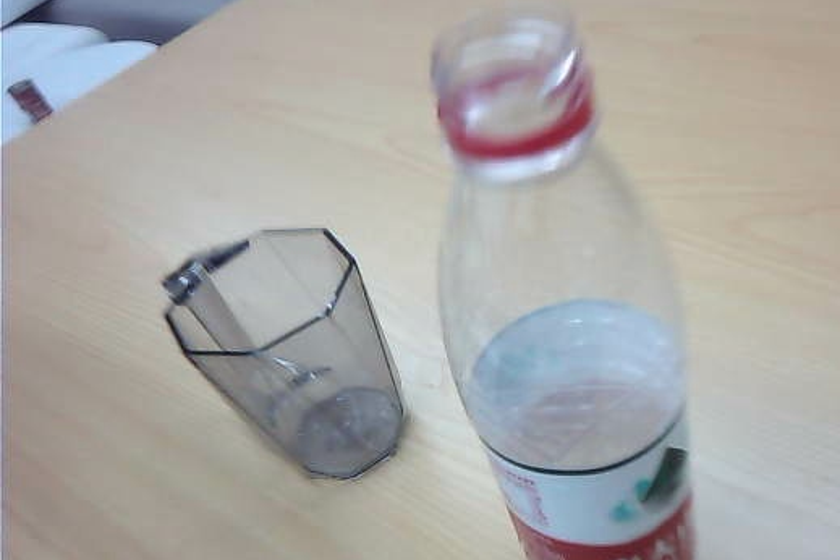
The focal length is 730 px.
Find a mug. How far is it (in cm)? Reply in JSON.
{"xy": [292, 352], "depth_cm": 29.1}
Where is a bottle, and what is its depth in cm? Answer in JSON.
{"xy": [565, 369], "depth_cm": 17.0}
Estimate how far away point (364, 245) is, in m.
0.50
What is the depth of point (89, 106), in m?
0.76
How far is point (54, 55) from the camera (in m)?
1.90
